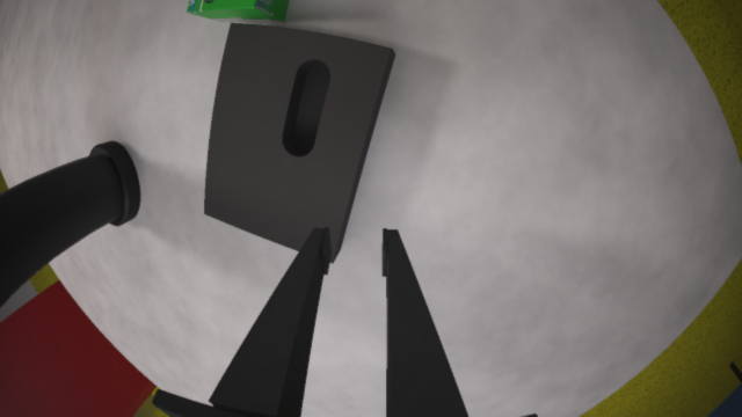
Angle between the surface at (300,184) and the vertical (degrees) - 90°
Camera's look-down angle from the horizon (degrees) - 68°
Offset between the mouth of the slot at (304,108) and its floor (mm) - 17 millimeters
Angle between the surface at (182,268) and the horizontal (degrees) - 0°
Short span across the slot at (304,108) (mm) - 22 millimeters
